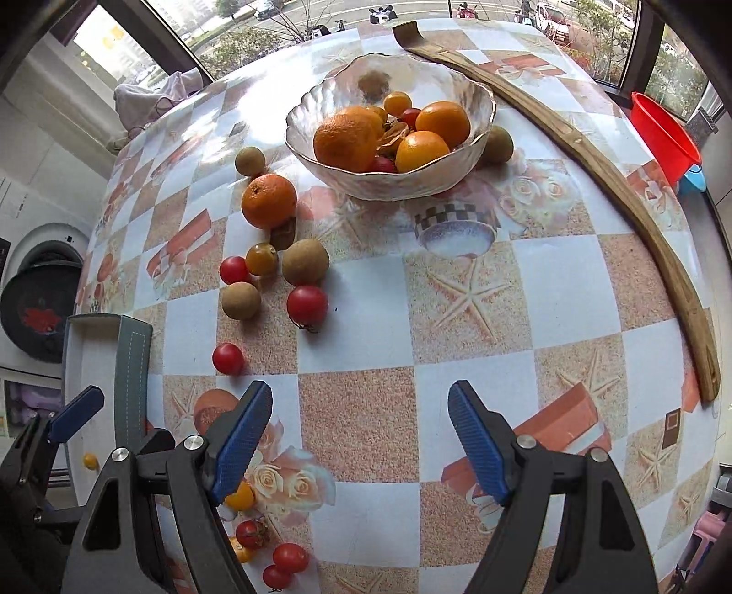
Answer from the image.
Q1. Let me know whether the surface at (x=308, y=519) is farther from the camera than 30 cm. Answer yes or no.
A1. no

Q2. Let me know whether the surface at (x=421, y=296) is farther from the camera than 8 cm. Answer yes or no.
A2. yes

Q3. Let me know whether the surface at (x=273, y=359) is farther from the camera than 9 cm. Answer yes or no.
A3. yes

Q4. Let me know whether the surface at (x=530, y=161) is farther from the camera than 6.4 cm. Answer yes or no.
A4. yes

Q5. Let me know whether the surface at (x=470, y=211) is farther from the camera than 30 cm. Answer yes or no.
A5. no

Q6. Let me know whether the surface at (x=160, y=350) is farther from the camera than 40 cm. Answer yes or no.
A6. no

